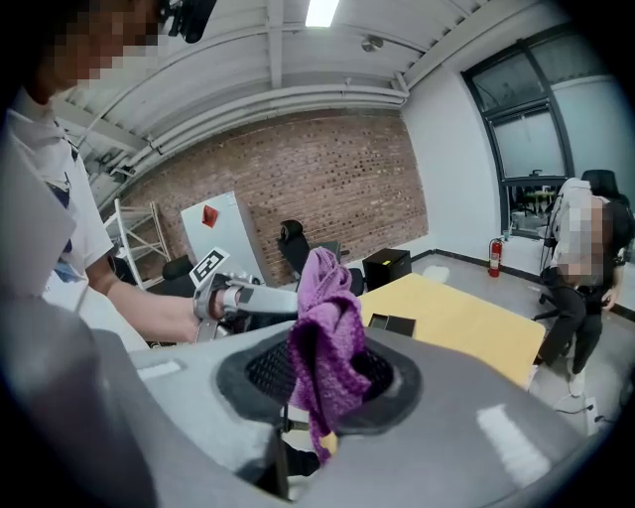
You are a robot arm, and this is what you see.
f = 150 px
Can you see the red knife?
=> No.
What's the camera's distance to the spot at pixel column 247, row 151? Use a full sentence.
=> The range from the camera to the spot at pixel column 247, row 151 is 1.47 metres.
